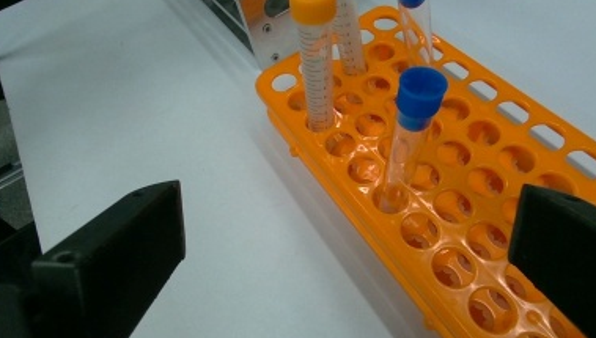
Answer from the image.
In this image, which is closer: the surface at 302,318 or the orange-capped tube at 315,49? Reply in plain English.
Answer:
Of the surface at 302,318 and the orange-capped tube at 315,49, the one in front from the camera's view is the orange-capped tube at 315,49.
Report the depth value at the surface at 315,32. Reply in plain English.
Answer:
The scene depth at the surface at 315,32 is 0.153 m.
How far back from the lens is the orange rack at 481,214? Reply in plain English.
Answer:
Looking through the camera, the orange rack at 481,214 is about 0.165 m away.
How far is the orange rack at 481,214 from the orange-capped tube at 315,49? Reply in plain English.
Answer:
Measured point to point, the orange rack at 481,214 and the orange-capped tube at 315,49 are 0.115 m apart.
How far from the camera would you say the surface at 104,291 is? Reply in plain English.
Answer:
The estimated depth of the surface at 104,291 from the camera is 0.063 m.
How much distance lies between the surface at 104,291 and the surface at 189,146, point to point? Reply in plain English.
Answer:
Measured in 3D, the distance from the surface at 104,291 to the surface at 189,146 is 0.235 m.
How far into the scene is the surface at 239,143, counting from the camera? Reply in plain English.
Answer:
The depth of the surface at 239,143 is 0.280 m.
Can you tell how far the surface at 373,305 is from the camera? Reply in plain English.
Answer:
The surface at 373,305 lies at roughly 0.198 m from the camera.
